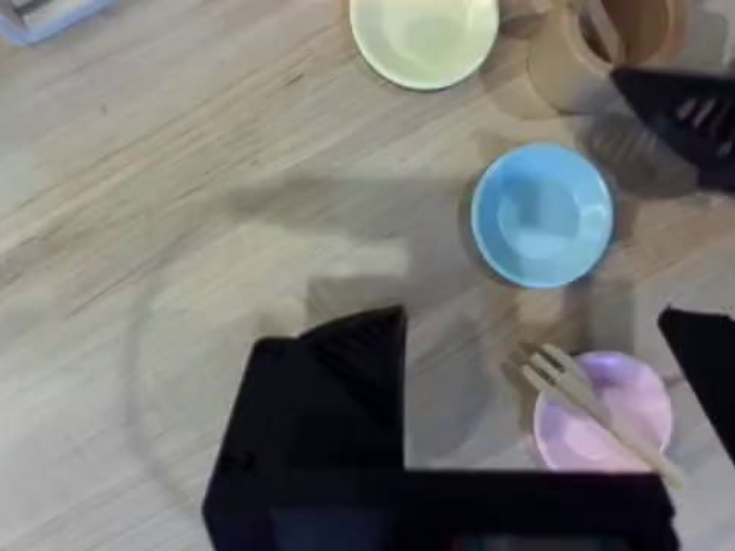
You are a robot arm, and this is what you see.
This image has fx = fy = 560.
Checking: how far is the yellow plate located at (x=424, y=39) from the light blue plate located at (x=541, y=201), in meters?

about 0.111 m

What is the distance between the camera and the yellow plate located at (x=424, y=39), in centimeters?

about 30.8 cm

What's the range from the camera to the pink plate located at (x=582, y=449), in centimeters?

about 31.9 cm

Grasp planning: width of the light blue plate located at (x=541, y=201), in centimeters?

about 8.0 cm

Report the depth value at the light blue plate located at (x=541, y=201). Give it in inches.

about 12.4 in

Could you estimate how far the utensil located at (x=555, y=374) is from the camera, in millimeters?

about 305 mm

